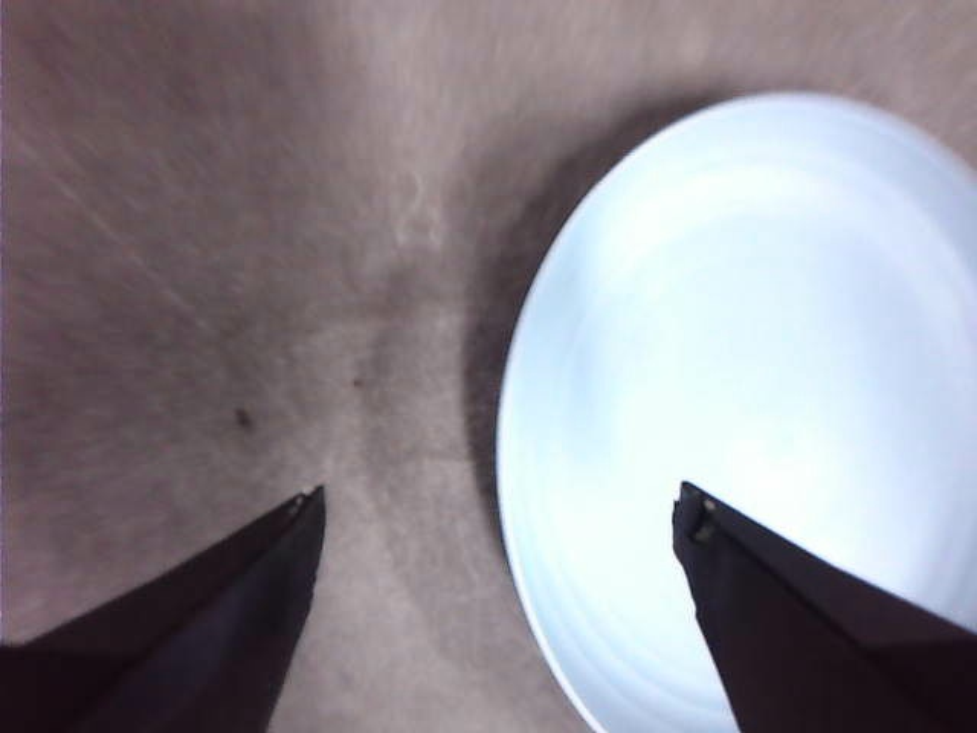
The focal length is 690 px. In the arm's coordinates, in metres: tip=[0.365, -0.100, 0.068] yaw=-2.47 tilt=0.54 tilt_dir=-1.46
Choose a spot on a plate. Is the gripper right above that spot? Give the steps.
Plate: pixel (735, 382)
Going straight down, the gripper lands at: (437, 486)
Gap right in the picture ≈ 0.092 m
Gap up in the picture ≈ 0.029 m
Picture right, in the arm's axes = (cos(yaw), sin(yaw)) = (cos(-2.47), sin(-2.47)) = (-0.783, -0.622)
Picture up, in the arm's axes = (-sin(yaw), cos(yaw)) = (0.622, -0.783)
Move = gap right * picture right + gap up * picture up = 0.092 * (-0.783, -0.622) + 0.029 * (0.622, -0.783) = (-0.054, -0.080) m
Goal = tip + move = (0.365, -0.100) + (-0.054, -0.080) = (0.311, -0.180) m
Length of the move = sqrt((-0.054)^2 + (-0.080)^2) = 0.097 m
Lined up (within 0.02 m)? 0.097 >= 0.02, so no
